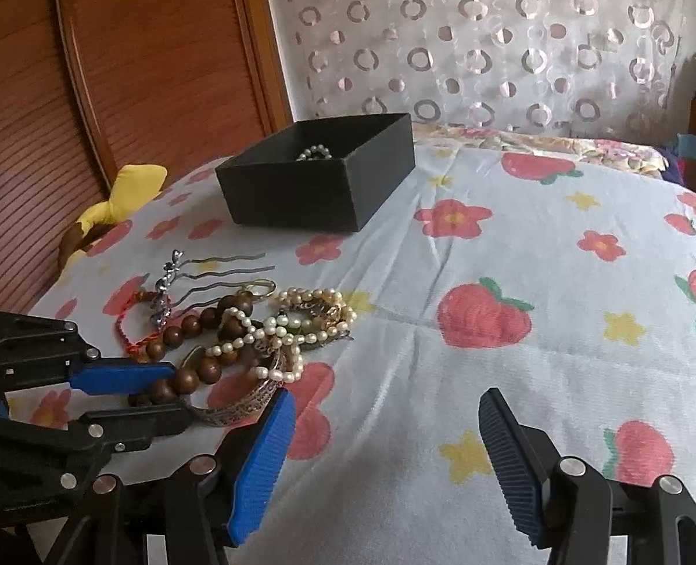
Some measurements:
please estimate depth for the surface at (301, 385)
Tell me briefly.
Somewhere near 16 cm.

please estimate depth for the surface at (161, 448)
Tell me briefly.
Somewhere near 14 cm.

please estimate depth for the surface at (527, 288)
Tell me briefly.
Somewhere near 18 cm.

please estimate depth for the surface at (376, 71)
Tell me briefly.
Somewhere near 186 cm.

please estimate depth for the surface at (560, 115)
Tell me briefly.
Somewhere near 156 cm.

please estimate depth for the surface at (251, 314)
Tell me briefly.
Somewhere near 21 cm.

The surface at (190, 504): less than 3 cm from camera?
no

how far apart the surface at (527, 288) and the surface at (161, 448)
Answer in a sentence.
The distance is about 21 cm.

